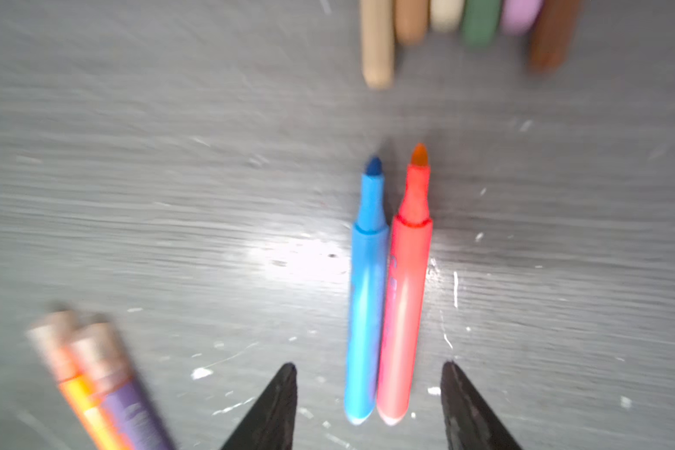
max dimension of the red-pink pen at x=405, y=295 ... 4.8 inches
closer to camera (the purple pen at x=96, y=381 vs the red-pink pen at x=405, y=295) ... the red-pink pen
the red-pink pen at x=405, y=295 aperture needed ... 0.6 inches
